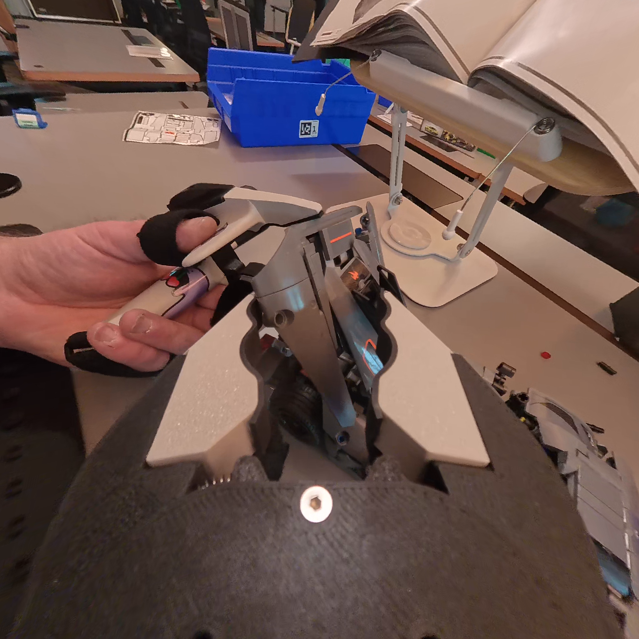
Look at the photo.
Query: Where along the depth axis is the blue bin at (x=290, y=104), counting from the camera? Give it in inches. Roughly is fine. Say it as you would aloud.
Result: Nineteen inches.
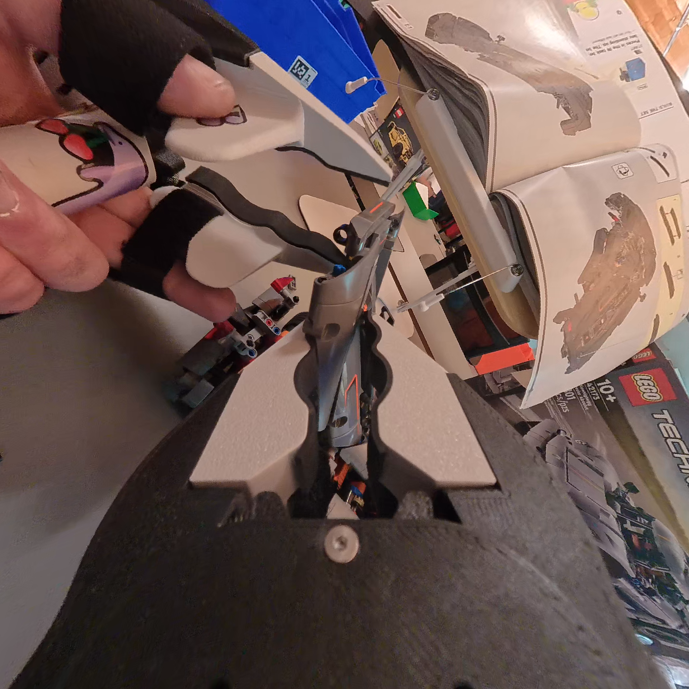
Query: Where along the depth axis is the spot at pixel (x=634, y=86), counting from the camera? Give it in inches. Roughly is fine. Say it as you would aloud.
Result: Thirteen inches.
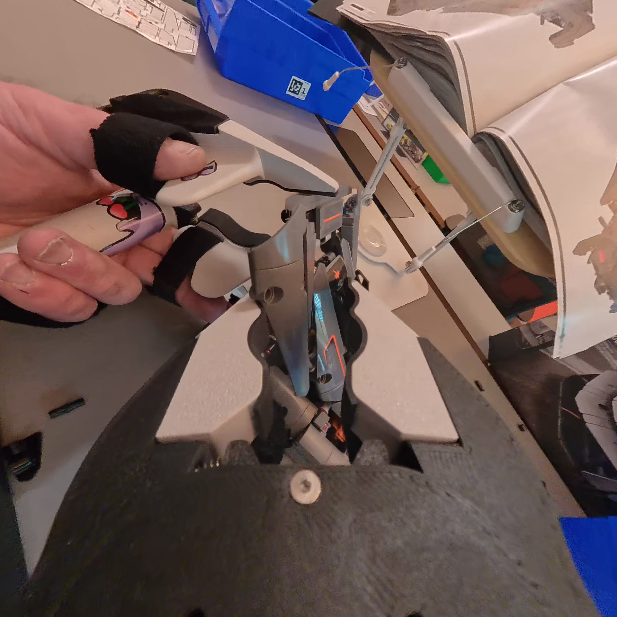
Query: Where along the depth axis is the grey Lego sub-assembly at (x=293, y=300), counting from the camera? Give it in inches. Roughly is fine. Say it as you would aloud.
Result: Five inches.
